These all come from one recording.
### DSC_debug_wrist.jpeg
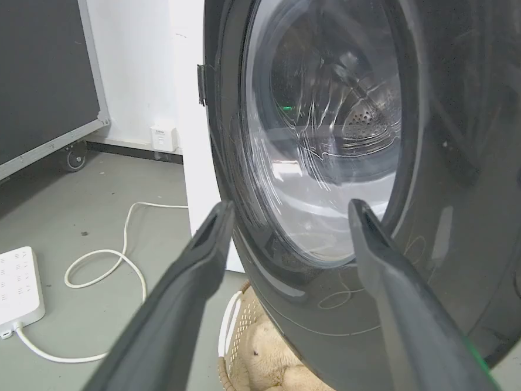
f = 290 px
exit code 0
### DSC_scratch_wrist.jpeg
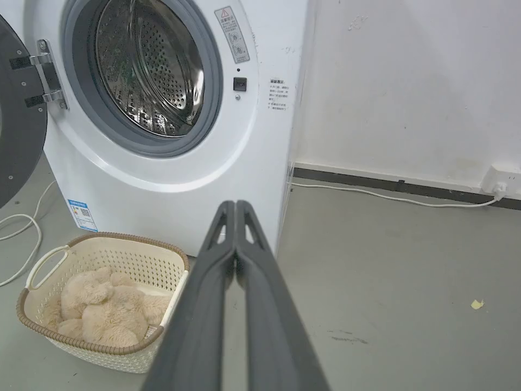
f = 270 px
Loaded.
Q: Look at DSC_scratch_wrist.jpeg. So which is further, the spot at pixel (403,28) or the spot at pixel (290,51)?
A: the spot at pixel (403,28)
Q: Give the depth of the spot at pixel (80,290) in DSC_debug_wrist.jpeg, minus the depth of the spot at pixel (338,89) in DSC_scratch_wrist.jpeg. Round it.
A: -0.20 meters
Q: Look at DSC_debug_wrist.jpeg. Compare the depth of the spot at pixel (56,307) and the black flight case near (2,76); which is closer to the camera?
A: the spot at pixel (56,307)
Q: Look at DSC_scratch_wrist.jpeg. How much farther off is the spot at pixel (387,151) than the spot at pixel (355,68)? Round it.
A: about 0.13 meters
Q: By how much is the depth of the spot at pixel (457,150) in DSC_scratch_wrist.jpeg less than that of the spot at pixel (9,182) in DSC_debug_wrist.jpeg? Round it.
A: 0.18 meters
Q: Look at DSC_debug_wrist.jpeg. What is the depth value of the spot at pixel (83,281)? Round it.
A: about 0.74 meters
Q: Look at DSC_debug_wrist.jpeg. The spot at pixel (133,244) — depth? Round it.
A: about 0.85 meters
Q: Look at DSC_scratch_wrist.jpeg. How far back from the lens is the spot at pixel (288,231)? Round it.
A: about 0.87 meters
